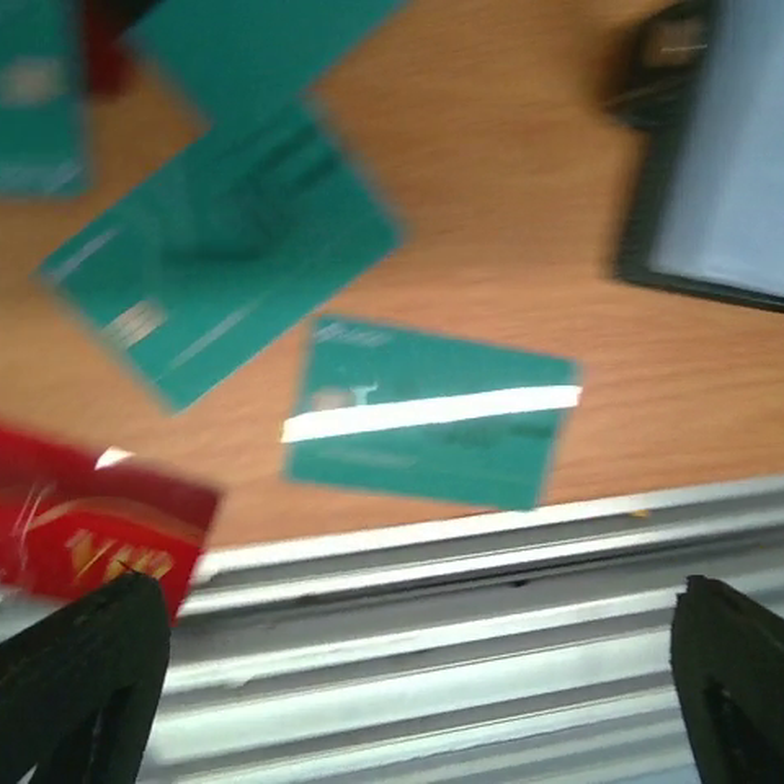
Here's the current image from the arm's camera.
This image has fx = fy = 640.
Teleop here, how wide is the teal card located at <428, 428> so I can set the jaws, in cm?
Best guess: 5.3 centimetres.
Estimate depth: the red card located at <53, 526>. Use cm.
It's 18.8 centimetres away.
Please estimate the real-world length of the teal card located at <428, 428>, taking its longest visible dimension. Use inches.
It measures roughly 3.3 inches.
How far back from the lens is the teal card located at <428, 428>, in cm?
Maybe 20.0 centimetres.
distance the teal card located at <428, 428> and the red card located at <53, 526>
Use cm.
Approximately 11.6 centimetres.
